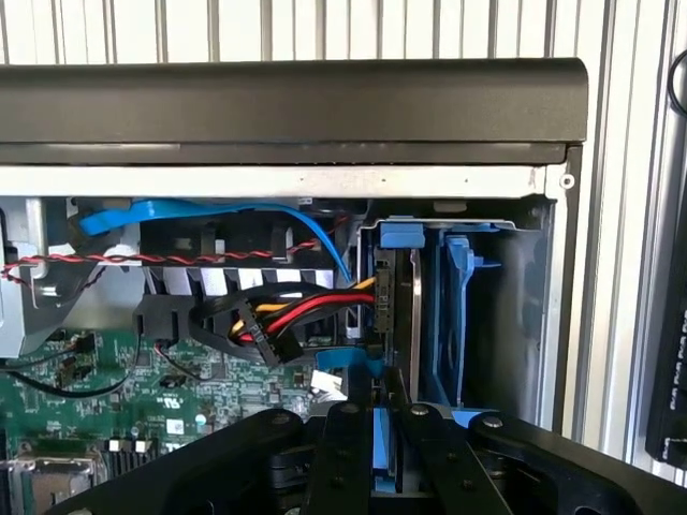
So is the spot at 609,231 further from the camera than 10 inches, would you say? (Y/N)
Y
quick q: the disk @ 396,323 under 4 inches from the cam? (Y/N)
N
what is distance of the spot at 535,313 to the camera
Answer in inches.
6.7 inches
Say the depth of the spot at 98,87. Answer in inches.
5.8 inches
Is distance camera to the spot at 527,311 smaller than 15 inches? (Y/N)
Y
